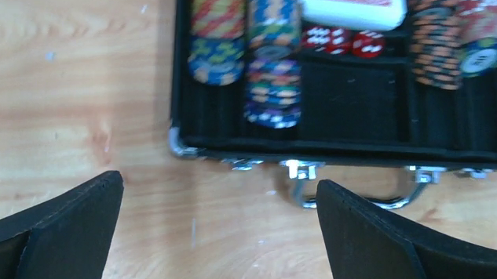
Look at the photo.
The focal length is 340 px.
- Could you tell me how far to the left or right the case @ column 411, row 126 is from the fingers (cm)?
- 15.7 cm right
- Forward distance along the gripper's axis, fingertips to the case @ column 411, row 126 (cm)?
- 11.0 cm
